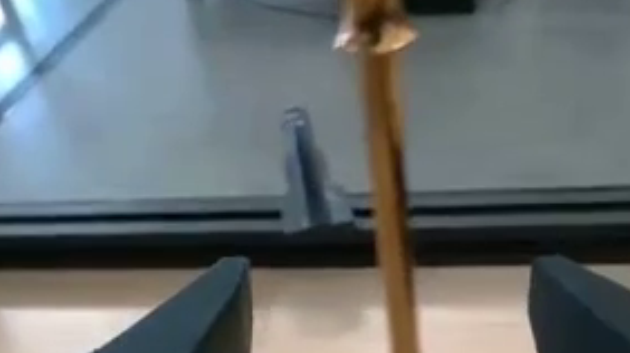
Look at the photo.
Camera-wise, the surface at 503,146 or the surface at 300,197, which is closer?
The surface at 300,197.

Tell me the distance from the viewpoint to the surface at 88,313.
0.28 m.

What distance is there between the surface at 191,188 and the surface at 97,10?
1.43 m.

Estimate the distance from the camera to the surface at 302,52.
2.39 m.

